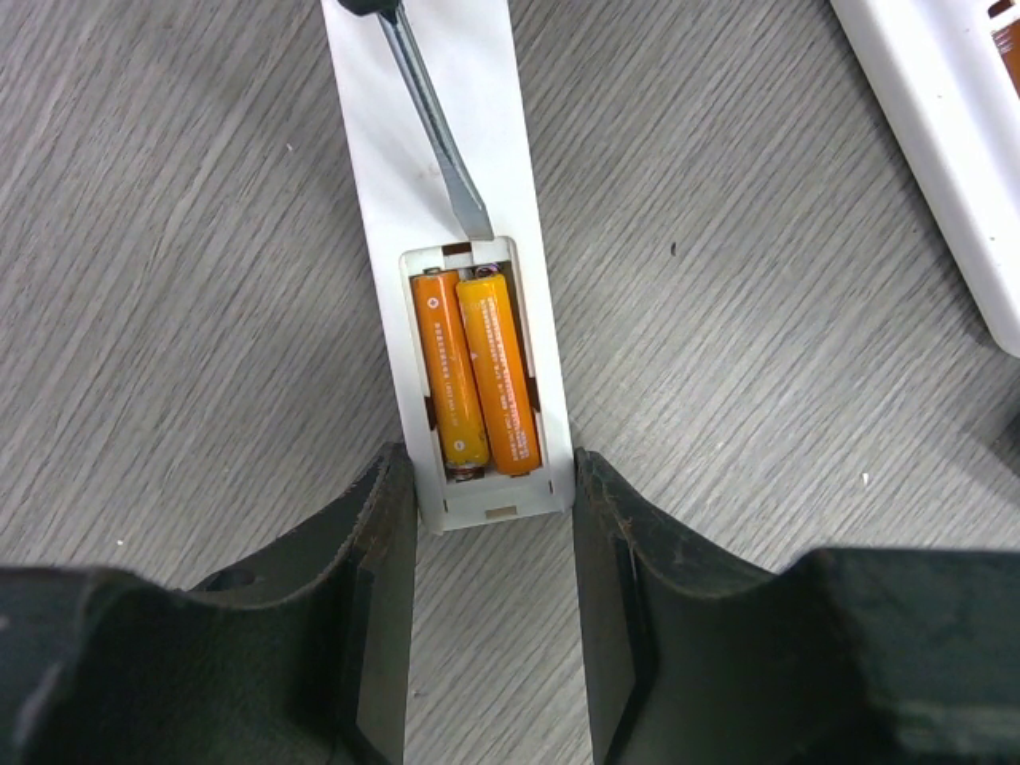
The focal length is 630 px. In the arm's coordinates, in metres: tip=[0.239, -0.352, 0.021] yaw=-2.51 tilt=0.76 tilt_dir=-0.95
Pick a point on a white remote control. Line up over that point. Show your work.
White remote control: pixel (461, 98)
Spot straight below the gripper: (497, 462)
Gap right in the image ≈ -0.007 m
Gap up in the image ≈ 0.077 m
Image right, in the arm's axes = (cos(yaw), sin(yaw)) = (cos(-2.51), sin(-2.51)) = (-0.807, -0.590)
Image up, in the arm's axes = (-sin(yaw), cos(yaw)) = (0.590, -0.807)
Move = gap right · image right + gap up · image up = -0.007 · (-0.807, -0.590) + 0.077 · (0.590, -0.807) = (0.051, -0.058) m
Goal = tip + move = (0.239, -0.352) + (0.051, -0.058) = (0.290, -0.410) m
Distance to move = √(0.051² + (-0.058)²) = 0.077 m
Lined up before moving (within 0.02 m)? 0.077 ≥ 0.02, so no
